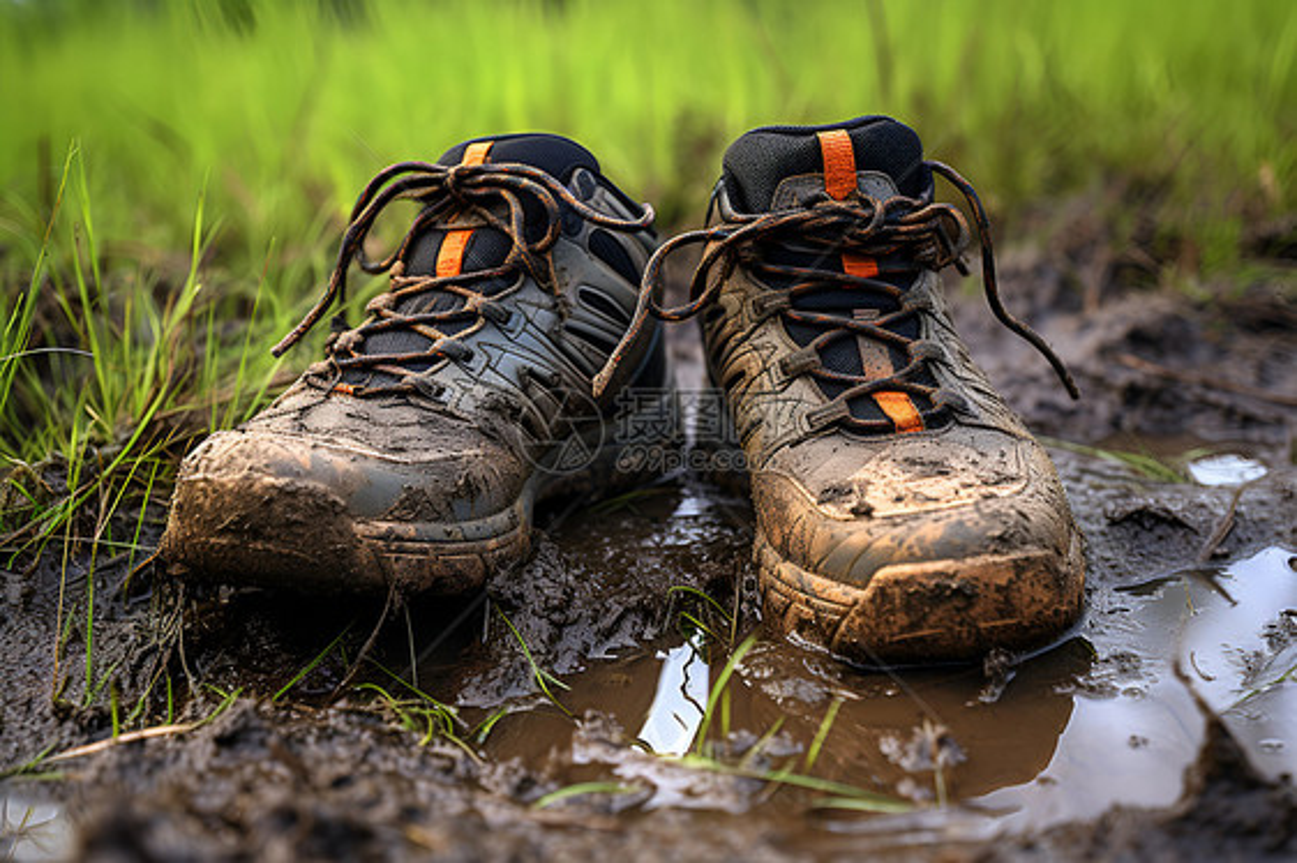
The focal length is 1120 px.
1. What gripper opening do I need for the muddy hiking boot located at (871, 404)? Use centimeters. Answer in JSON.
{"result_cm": 10.5}
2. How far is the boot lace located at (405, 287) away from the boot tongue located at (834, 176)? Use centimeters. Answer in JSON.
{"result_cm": 16.4}
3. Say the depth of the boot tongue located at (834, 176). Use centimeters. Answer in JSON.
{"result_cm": 39.7}
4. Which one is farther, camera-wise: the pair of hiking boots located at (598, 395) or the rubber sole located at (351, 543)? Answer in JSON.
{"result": "pair of hiking boots"}
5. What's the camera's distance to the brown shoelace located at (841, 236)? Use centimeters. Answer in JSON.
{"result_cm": 39.8}
